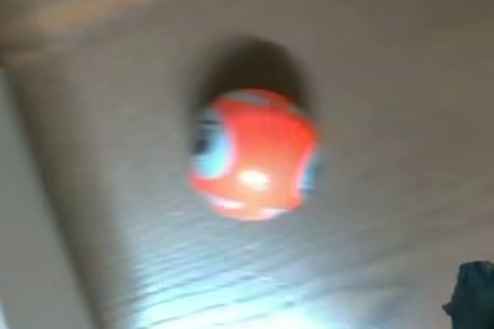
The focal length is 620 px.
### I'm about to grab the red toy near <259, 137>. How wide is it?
Looks like 5.3 cm.

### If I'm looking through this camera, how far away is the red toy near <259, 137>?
Estimated at 25.9 cm.

